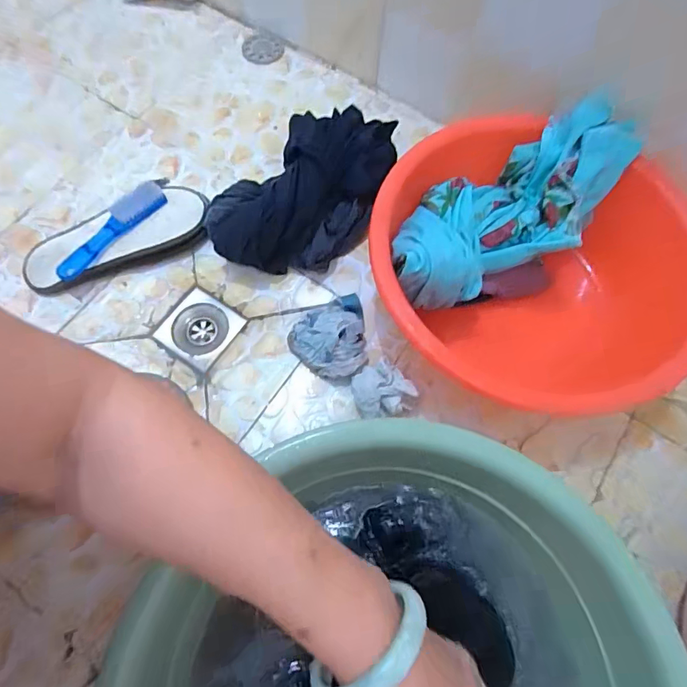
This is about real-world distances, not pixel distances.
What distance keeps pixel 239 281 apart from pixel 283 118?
300 millimetres

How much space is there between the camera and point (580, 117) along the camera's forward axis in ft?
1.87

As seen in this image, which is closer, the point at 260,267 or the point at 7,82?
the point at 260,267

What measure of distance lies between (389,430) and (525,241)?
319 millimetres

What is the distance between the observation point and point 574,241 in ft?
1.75

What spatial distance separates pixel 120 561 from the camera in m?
0.51

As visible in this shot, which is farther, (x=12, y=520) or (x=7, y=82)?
(x=7, y=82)

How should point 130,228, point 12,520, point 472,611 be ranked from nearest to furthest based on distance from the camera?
point 472,611, point 12,520, point 130,228

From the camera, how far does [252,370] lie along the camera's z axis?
2.013 feet

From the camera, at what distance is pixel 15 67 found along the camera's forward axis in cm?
75.3

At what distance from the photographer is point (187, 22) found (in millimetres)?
811

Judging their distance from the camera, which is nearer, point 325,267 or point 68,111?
point 325,267

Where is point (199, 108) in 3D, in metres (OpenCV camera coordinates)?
(-0.241, -0.393, 0.757)

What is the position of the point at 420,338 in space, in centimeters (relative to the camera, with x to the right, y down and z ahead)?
(8.1, -0.5, 47.7)

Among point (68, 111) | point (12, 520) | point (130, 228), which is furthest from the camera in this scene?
point (68, 111)

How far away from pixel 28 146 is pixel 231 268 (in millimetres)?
398

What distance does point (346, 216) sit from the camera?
2.118 ft

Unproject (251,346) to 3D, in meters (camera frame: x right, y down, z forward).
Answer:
(-0.126, 0.004, 0.618)

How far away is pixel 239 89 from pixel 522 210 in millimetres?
527

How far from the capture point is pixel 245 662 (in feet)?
1.36

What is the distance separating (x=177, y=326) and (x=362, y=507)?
362mm

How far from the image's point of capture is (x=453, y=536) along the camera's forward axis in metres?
0.46

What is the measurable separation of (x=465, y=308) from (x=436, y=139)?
0.23 meters
